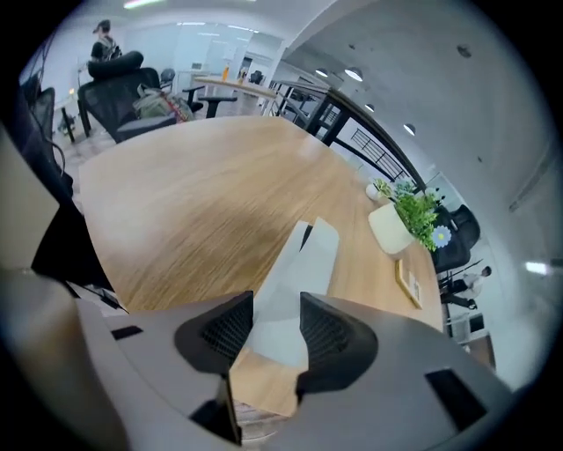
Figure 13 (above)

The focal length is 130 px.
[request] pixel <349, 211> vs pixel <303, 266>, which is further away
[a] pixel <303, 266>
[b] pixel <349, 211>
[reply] [b] pixel <349, 211>
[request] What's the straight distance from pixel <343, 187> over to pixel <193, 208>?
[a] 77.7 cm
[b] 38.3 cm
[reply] [b] 38.3 cm
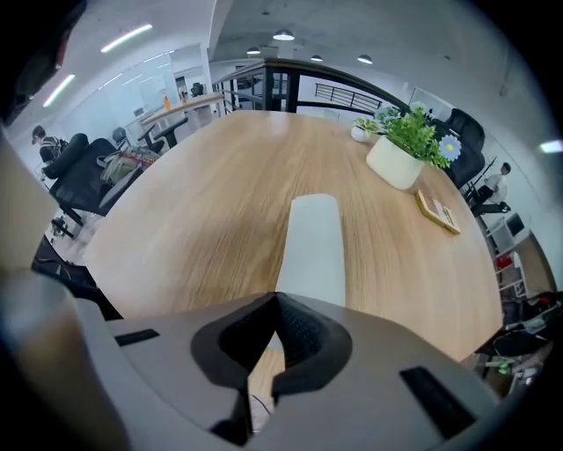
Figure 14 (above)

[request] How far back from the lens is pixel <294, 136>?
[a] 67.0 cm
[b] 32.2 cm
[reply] [b] 32.2 cm
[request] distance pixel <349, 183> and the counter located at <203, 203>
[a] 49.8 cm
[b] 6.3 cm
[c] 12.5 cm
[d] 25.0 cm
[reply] [d] 25.0 cm
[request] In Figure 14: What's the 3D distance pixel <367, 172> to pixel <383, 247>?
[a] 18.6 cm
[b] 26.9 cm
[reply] [a] 18.6 cm
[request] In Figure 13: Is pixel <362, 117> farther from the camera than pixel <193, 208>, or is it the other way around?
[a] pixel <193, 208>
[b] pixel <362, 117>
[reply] [b] pixel <362, 117>
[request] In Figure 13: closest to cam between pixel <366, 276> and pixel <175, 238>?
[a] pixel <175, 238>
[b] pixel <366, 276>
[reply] [a] pixel <175, 238>
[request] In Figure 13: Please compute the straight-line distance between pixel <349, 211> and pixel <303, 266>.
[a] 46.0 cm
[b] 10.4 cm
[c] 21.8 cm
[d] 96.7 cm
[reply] [c] 21.8 cm
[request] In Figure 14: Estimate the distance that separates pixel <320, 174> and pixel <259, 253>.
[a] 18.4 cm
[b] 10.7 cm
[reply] [a] 18.4 cm
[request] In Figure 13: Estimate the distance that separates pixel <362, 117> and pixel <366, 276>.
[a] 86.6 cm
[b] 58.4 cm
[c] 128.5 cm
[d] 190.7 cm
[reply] [a] 86.6 cm
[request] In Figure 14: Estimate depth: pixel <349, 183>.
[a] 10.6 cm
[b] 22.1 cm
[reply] [b] 22.1 cm
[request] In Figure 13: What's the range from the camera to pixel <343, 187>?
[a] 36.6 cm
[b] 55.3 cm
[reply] [a] 36.6 cm
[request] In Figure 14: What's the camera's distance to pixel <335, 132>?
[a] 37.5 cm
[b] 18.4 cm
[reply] [a] 37.5 cm
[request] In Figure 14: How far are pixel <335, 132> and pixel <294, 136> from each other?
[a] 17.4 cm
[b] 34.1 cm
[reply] [a] 17.4 cm
